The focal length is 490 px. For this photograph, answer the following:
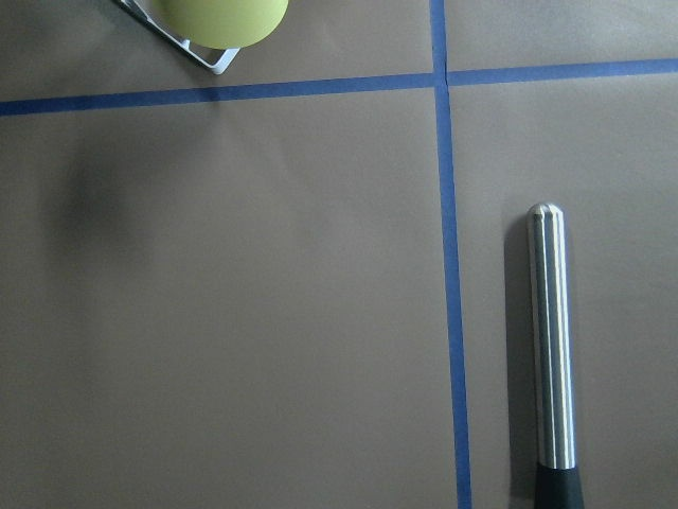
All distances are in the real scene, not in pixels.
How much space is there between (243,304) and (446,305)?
0.461ft

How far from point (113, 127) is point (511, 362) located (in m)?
0.318

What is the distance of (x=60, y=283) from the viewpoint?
1.121ft

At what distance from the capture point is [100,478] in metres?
0.343

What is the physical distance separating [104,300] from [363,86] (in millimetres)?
233

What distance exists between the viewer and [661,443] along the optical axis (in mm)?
340

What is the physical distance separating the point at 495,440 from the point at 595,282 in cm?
12.9

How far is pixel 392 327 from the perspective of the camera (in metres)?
0.340

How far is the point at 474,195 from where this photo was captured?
0.339 metres

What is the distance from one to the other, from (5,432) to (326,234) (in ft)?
0.867

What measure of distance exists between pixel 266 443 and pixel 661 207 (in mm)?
318

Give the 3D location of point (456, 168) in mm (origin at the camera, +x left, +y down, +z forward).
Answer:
(-80, -61, 339)

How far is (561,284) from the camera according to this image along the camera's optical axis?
326 millimetres

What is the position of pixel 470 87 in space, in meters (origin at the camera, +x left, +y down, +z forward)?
(-0.090, -0.116, 0.338)

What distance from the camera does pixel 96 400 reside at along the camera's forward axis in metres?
0.343

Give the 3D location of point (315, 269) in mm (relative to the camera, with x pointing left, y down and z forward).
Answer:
(17, 9, 340)

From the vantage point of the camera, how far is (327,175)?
339 mm

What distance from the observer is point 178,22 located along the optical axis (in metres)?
0.244
